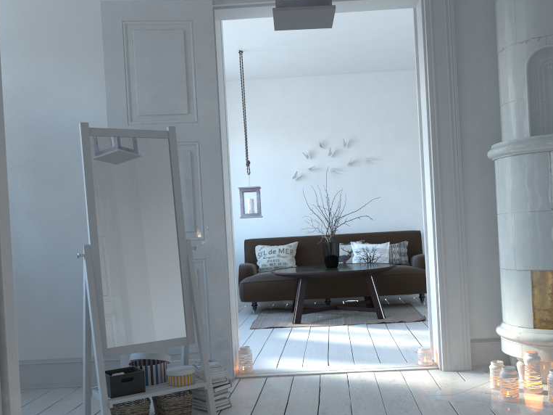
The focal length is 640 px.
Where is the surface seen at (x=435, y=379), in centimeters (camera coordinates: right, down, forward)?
(93, 100, 368)

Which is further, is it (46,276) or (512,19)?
(46,276)

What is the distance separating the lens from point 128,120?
3.95 m

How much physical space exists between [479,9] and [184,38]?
5.98 feet

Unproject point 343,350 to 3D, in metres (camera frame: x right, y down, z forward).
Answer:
(0.50, 1.07, 4.75)

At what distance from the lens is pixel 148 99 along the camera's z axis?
3.97 metres

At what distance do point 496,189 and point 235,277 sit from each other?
1767 mm

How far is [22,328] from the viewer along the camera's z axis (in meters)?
4.15

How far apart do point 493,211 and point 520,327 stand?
0.79 metres

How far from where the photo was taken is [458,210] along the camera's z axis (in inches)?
153

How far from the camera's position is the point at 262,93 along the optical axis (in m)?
8.09

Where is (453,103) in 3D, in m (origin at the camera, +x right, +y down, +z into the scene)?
(1.08, -0.63, 3.91)

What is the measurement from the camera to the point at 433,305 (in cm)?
403

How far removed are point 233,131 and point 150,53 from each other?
4136 millimetres

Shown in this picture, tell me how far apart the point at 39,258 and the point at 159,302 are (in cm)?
129

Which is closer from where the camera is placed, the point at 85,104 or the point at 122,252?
the point at 122,252

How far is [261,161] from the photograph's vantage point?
806 centimetres

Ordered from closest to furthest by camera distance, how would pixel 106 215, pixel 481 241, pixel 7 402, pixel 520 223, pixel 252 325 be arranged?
pixel 7 402, pixel 106 215, pixel 520 223, pixel 481 241, pixel 252 325

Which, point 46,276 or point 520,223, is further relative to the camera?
point 46,276

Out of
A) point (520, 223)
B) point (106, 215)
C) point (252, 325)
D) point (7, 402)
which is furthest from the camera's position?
point (252, 325)

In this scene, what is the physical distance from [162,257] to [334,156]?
4.94 meters

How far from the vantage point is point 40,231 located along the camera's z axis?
164 inches

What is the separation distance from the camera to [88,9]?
4.18 metres
